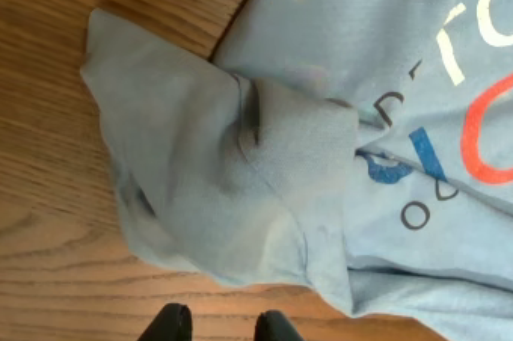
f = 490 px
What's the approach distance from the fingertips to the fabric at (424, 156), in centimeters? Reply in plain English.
Ignoring sideways offset, the fabric at (424, 156) is ahead of the fingertips along the tool axis by 14.0 cm.
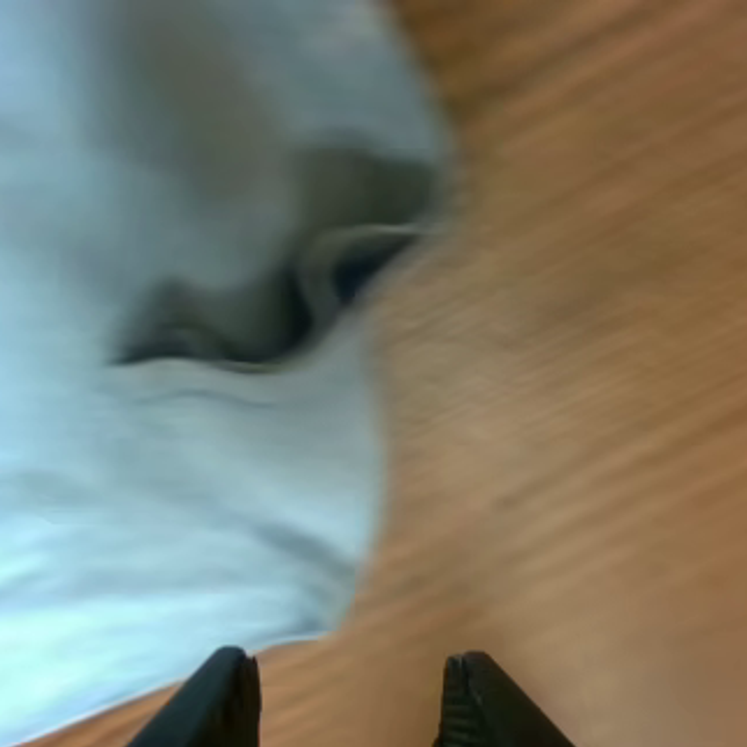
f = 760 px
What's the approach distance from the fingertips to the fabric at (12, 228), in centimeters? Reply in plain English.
Ignoring sideways offset, the fabric at (12, 228) is ahead of the fingertips along the tool axis by 6.7 cm.
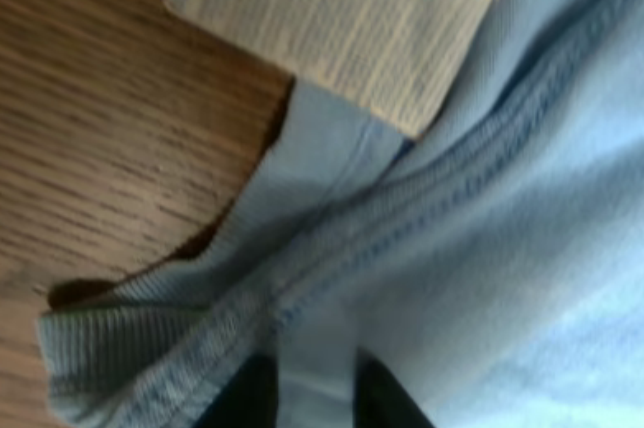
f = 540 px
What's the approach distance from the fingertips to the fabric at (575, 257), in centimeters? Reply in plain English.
Ignoring sideways offset, the fabric at (575, 257) is ahead of the fingertips along the tool axis by 1.5 cm.
